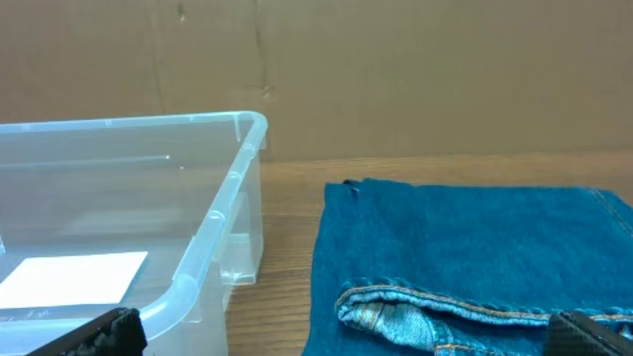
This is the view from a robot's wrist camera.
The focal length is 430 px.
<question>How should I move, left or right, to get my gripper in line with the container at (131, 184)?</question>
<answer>left</answer>
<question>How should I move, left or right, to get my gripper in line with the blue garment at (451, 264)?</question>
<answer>right</answer>
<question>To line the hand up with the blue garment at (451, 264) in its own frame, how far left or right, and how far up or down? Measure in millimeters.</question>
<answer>right: 82 millimeters, down: 129 millimeters</answer>
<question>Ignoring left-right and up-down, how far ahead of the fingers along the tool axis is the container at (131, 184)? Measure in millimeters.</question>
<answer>approximately 315 millimeters</answer>
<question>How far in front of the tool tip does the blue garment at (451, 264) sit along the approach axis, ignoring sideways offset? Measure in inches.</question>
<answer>approximately 7.9 inches</answer>
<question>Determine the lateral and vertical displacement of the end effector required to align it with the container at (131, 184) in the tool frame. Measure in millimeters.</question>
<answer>left: 214 millimeters, down: 117 millimeters</answer>
